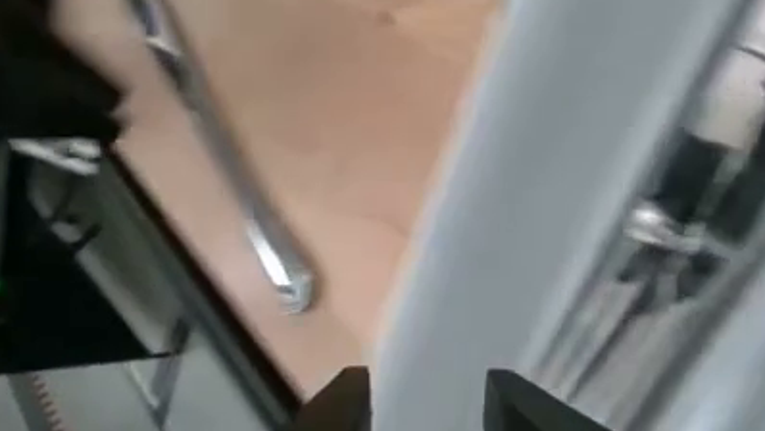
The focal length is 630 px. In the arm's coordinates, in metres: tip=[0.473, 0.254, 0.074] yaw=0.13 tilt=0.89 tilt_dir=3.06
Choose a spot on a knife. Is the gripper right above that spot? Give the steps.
Knife: pixel (271, 241)
Spot straight below the gripper: (620, 333)
Error right in the image ~ -0.147 m
Error up in the image ~ 0.008 m
Image right, in the arm's axes = (cos(yaw), sin(yaw)) = (cos(0.13), sin(0.13)) = (0.992, 0.130)
Image up, in the arm's axes = (-sin(yaw), cos(yaw)) = (-0.130, 0.992)
Move = error right * image right + error up * image up = -0.147 * (0.992, 0.130) + 0.008 * (-0.130, 0.992) = (-0.147, -0.011) m
New position = tip + move = (0.473, 0.254) + (-0.147, -0.011) = (0.326, 0.243) m
Length of the move = sqrt((-0.147)**2 + (-0.011)**2) = 0.147 m
Lined up (within 0.02 m)? 0.147 >= 0.02, so no
